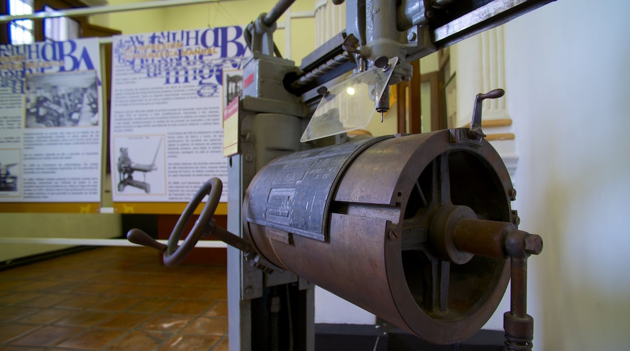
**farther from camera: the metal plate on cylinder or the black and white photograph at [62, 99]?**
black and white photograph

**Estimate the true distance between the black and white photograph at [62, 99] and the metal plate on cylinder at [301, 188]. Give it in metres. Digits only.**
1.90

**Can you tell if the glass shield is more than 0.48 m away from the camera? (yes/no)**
Yes.

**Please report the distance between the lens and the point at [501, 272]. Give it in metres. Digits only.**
0.58

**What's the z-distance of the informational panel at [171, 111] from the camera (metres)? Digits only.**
1.91

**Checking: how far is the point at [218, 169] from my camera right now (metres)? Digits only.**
1.89

